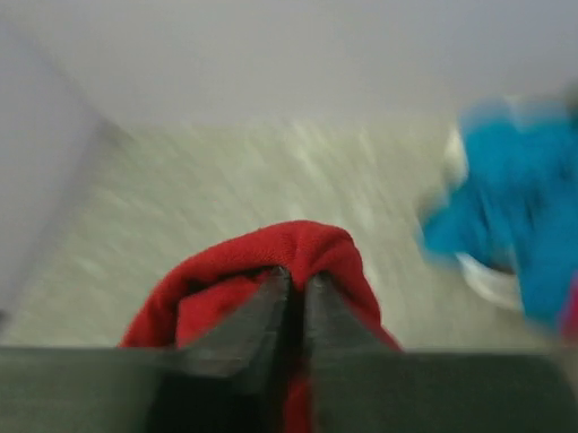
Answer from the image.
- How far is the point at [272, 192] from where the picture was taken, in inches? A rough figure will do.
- 29 inches
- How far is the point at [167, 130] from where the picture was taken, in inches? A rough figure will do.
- 36 inches
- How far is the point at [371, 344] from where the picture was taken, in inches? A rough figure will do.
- 3 inches
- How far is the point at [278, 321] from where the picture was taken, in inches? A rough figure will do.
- 4 inches
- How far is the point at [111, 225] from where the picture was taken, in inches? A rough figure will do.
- 32 inches
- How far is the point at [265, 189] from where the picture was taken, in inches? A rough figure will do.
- 29 inches
